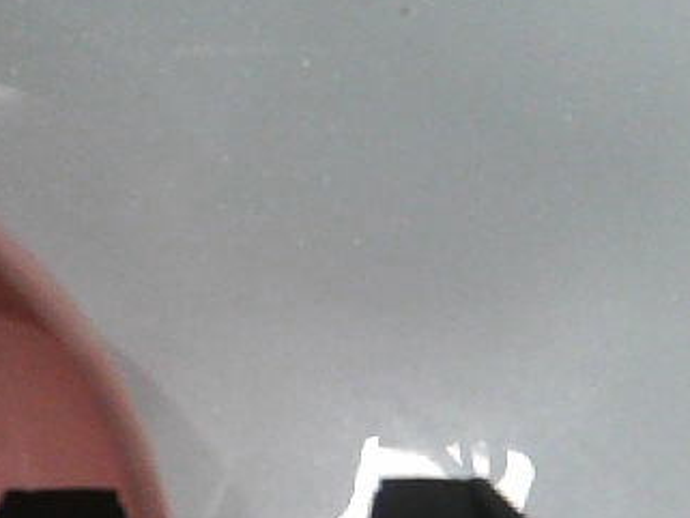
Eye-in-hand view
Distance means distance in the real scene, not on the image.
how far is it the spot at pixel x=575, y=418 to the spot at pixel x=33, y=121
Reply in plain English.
Best guess: 4.0 inches.
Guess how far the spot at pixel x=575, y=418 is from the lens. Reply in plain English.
That's 7.1 inches.
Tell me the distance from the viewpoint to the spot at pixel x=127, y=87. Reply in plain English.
Close to 6.6 inches.
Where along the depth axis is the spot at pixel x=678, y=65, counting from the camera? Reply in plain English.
The camera is 6.8 inches from the spot at pixel x=678, y=65.
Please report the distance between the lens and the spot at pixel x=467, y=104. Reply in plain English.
6.8 inches, roughly.
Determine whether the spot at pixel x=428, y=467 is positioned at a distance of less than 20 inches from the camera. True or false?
True.
